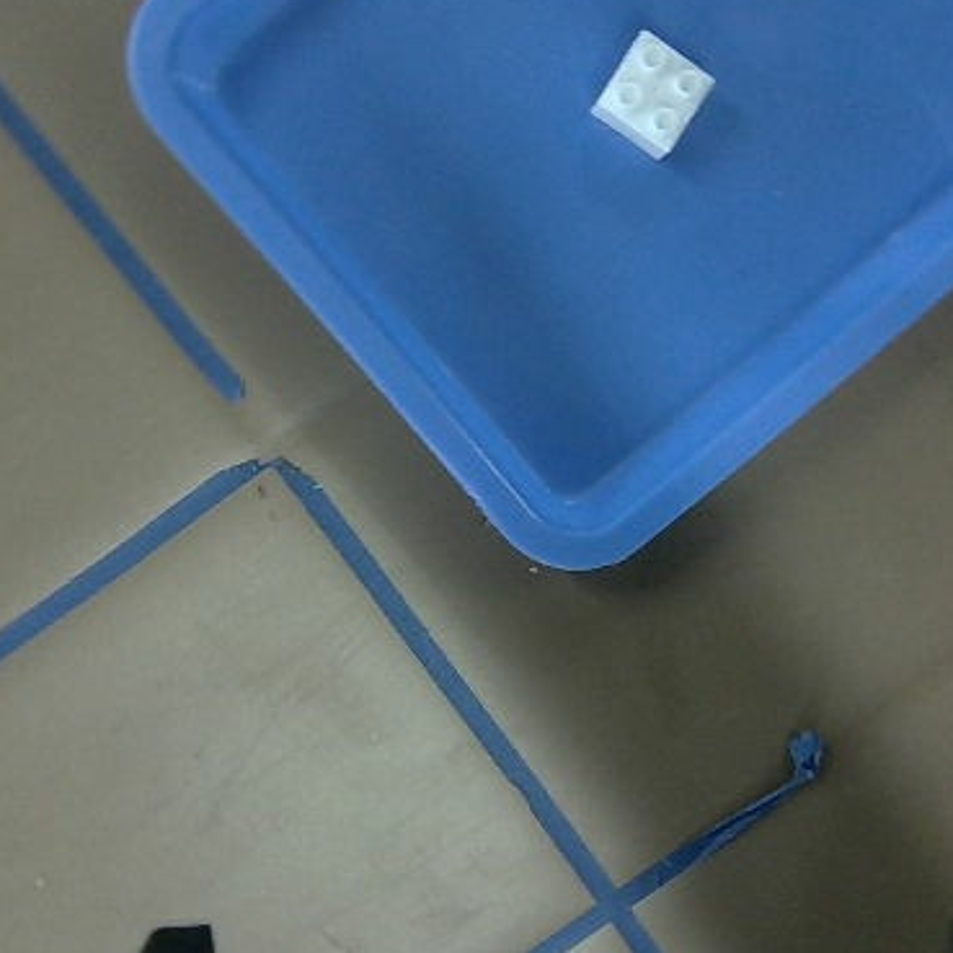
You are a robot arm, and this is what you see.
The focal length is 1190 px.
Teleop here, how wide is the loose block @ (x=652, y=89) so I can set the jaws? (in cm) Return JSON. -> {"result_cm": 3.4}
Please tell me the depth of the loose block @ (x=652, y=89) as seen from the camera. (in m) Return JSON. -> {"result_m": 0.451}
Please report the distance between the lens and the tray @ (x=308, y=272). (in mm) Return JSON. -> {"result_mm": 431}
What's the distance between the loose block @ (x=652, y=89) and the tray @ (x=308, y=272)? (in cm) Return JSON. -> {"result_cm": 14.7}
